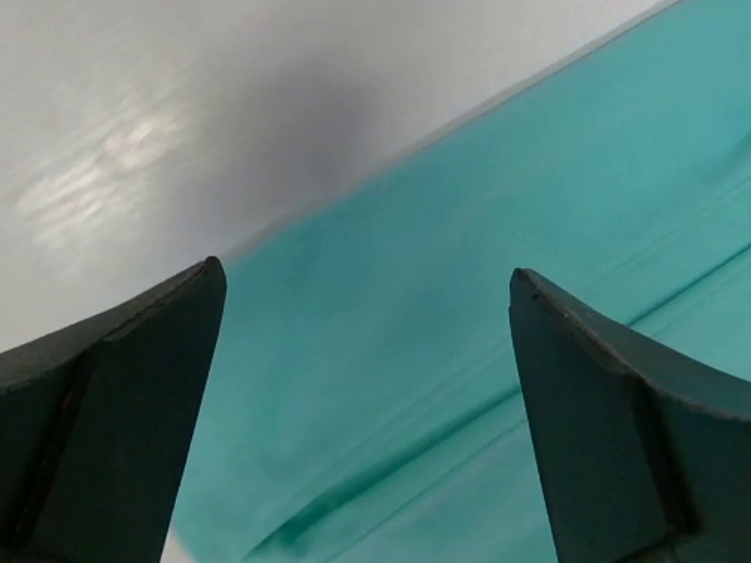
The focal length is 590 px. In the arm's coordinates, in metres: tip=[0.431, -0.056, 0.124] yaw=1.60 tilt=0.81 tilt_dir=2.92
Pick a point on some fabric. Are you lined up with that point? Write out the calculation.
Fabric: pixel (680, 176)
Where the gripper would land, going straight down: (312, 224)
Error right in the image ≈ 0.190 m
Error up in the image ≈ 0.021 m
Image right, in the arm's axes = (cos(yaw), sin(yaw)) = (cos(1.60), sin(1.60)) = (-0.029, 1.000)
Image up, in the arm's axes = (-sin(yaw), cos(yaw)) = (-1.000, -0.029)
Move = error right × image right + error up × image up = 0.190 × (-0.029, 1.000) + 0.021 × (-1.000, -0.029) = (-0.027, 0.189) m
Target = tip + move = (0.431, -0.056) + (-0.027, 0.189) = (0.404, 0.133) m
Distance to move = √((-0.027)² + 0.189²) = 0.191 m
Lined up (within 0.02 m)? 0.191 ≥ 0.02, so no
